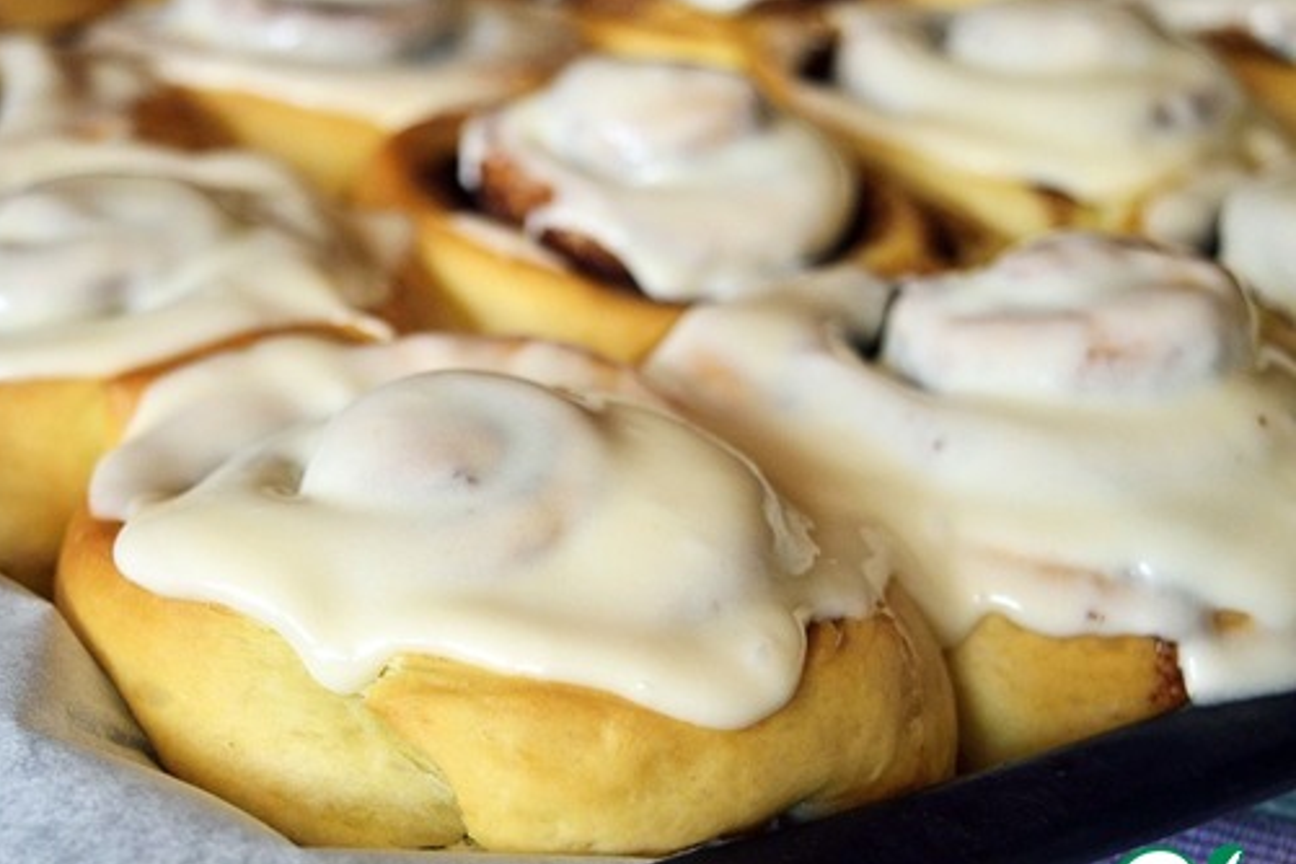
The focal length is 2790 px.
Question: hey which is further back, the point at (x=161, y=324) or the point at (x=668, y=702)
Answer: The point at (x=161, y=324)

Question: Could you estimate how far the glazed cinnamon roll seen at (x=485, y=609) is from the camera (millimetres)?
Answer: 259 millimeters

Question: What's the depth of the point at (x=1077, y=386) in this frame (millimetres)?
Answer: 298 millimeters

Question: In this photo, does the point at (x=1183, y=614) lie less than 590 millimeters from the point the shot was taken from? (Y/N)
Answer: Y

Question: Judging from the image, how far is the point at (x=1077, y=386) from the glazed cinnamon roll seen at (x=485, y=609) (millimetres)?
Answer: 78 millimeters

